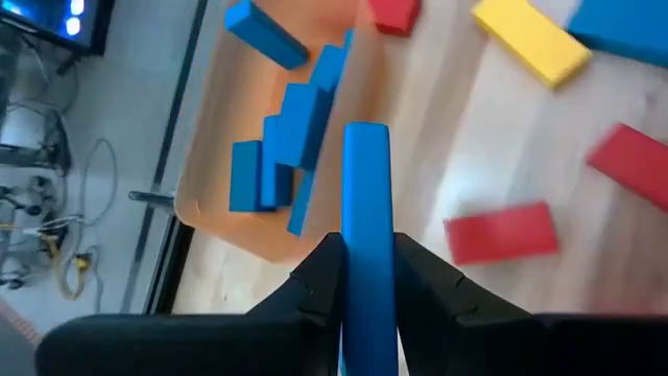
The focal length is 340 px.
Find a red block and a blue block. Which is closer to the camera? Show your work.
Red block: at (508, 234), depth ≈ 20.1 cm
Blue block: at (248, 22), depth ≈ 23.8 cm
Compare the depths: 20.1 < 23.8
Closer to the camera: red block
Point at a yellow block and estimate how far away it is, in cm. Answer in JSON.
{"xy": [553, 53], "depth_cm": 19.9}
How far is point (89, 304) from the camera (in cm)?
202.8
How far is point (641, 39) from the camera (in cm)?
18.0
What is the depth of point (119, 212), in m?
1.96
